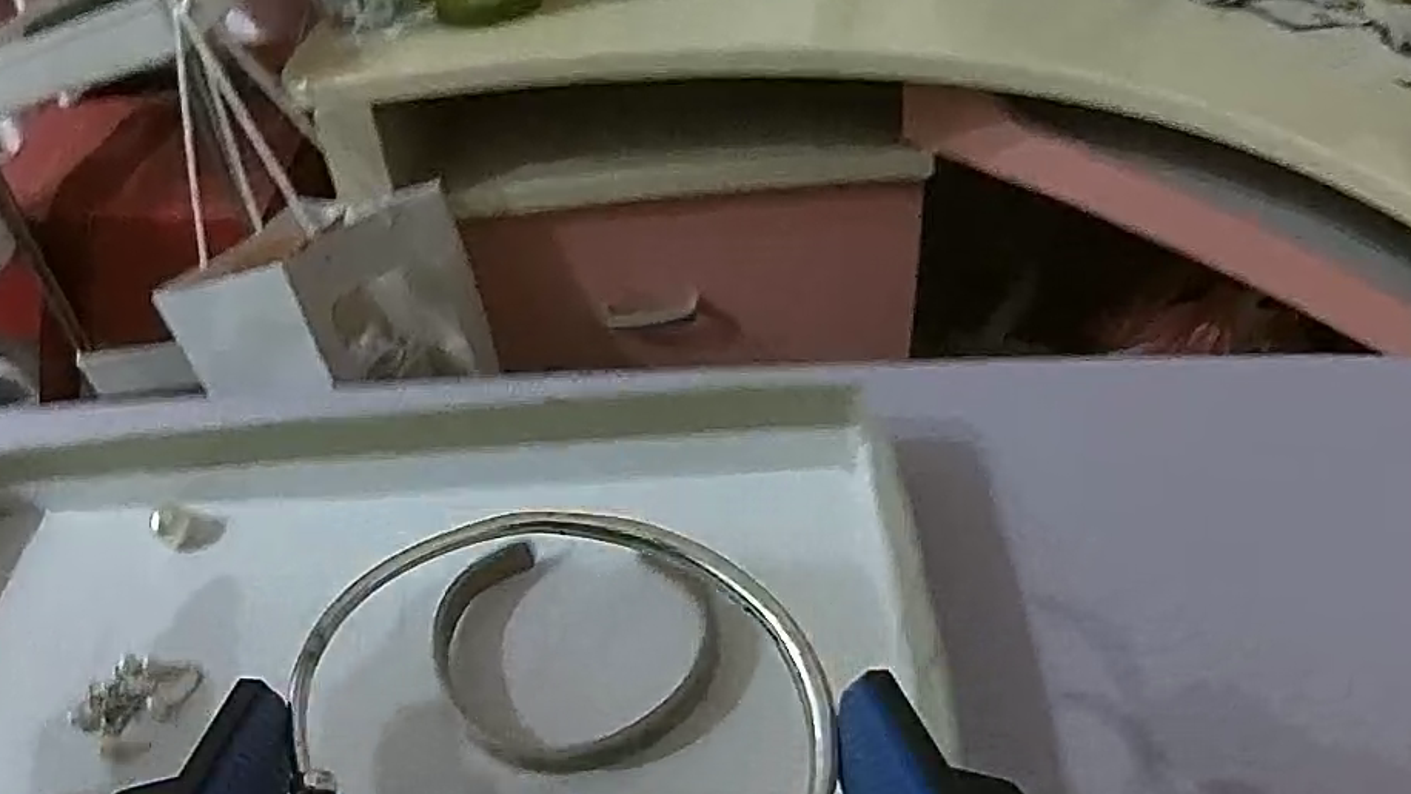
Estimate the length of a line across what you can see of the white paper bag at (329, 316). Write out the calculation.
Physical size ≈ 19.6 cm
Edge pixels: (187, 360), (471, 274)
Size in the image = √((471 - 187)² + (360 - 274)²) = 297 px
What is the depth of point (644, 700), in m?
0.21
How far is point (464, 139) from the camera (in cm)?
61.3
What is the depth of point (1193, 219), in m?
0.44
